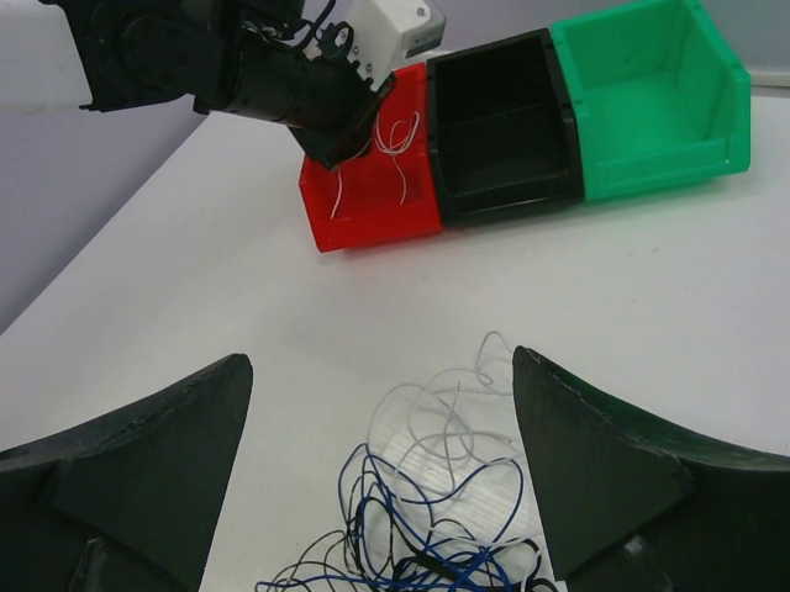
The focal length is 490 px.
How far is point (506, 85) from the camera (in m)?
0.497
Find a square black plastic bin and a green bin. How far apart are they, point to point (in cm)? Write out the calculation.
Square black plastic bin: at (503, 135), depth ≈ 50.8 cm
Green bin: at (659, 89), depth ≈ 47.1 cm
Difference in the image plane ≈ 14.9 cm
Depth difference = 50.8 − 47.1 = 3.7 cm
Straight-line distance = √(difference in the image plane² + depth difference²) = √(14.9² + 3.7²) = 15.4 cm
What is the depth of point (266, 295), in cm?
48.7
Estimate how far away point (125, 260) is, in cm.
59.3
